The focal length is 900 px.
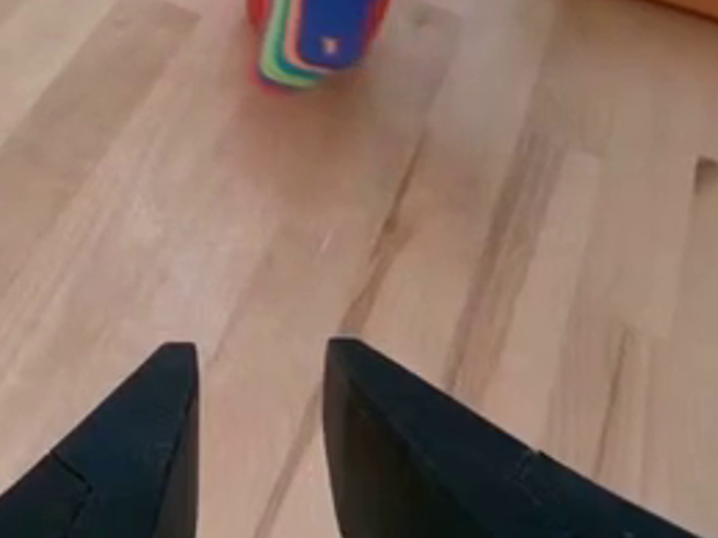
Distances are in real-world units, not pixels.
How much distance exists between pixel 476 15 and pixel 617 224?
6.34 inches

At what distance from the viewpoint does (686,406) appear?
0.431m

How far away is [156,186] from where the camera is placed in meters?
0.428

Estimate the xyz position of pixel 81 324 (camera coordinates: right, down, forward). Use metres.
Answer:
(-0.121, 0.024, 0.376)

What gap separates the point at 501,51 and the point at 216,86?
0.571 ft

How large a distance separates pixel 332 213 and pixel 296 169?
0.103 ft

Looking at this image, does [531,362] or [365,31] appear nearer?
[531,362]

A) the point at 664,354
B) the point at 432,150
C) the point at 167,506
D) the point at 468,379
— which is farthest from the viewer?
the point at 432,150

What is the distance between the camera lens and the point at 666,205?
50.2 cm

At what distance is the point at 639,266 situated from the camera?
18.62 inches

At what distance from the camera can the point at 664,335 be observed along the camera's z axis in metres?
0.451

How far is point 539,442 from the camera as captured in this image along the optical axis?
40.0 centimetres

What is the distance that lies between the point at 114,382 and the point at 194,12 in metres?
0.241

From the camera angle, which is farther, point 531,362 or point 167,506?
point 531,362

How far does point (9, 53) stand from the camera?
1.490 ft

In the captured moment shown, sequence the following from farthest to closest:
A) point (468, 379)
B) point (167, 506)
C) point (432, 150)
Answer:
point (432, 150) → point (468, 379) → point (167, 506)

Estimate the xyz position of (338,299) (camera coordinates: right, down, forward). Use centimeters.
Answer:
(-1.1, 1.4, 41.7)

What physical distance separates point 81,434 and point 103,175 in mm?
366

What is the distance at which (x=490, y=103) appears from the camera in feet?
1.696

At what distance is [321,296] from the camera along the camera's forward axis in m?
0.415

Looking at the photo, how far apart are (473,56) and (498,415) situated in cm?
22.8

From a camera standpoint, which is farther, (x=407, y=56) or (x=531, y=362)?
(x=407, y=56)

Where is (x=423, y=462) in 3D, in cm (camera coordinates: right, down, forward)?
(0.5, 1.6, 7.7)
